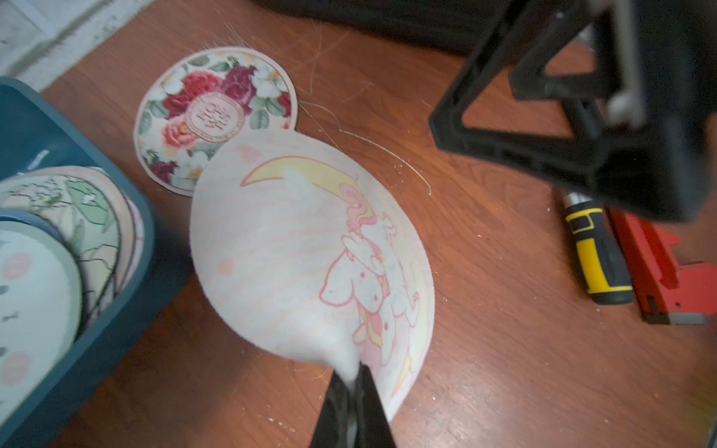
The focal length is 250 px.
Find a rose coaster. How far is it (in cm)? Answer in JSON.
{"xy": [217, 112], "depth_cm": 28.0}
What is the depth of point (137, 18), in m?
0.325
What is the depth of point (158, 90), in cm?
29.1
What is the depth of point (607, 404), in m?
0.199
